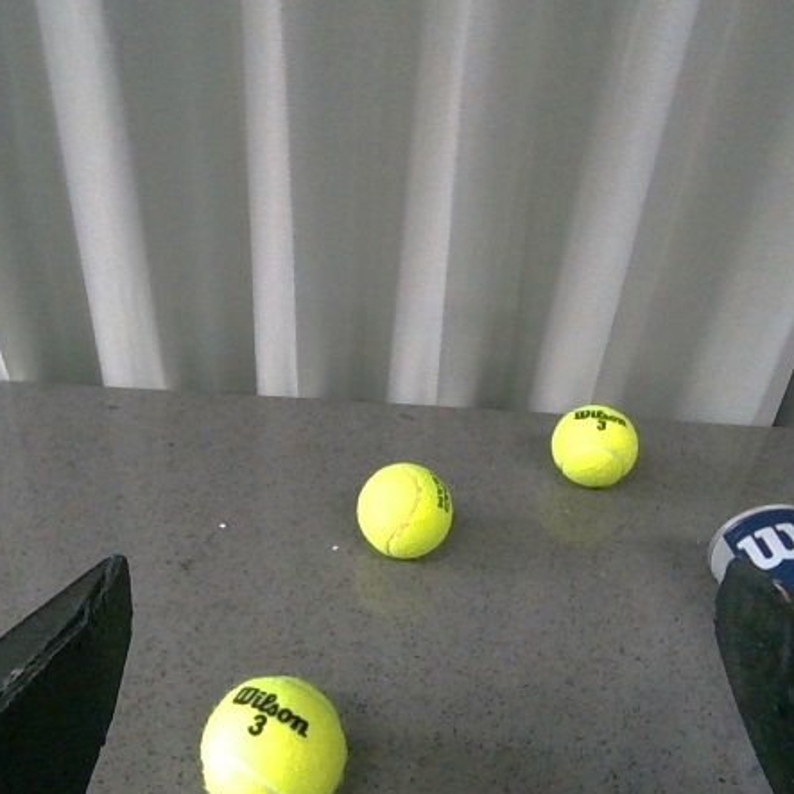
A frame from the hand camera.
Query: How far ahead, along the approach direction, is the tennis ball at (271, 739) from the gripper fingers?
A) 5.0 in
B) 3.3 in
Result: A) 5.0 in
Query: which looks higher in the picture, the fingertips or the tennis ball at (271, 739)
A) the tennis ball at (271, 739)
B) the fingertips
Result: B) the fingertips
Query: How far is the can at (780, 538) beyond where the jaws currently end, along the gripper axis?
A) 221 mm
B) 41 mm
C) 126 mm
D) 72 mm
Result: A) 221 mm
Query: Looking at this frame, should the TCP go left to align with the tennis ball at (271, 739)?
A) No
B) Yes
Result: B) Yes
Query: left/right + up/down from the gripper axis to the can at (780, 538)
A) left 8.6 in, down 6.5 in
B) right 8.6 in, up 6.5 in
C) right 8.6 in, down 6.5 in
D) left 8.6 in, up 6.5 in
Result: C) right 8.6 in, down 6.5 in
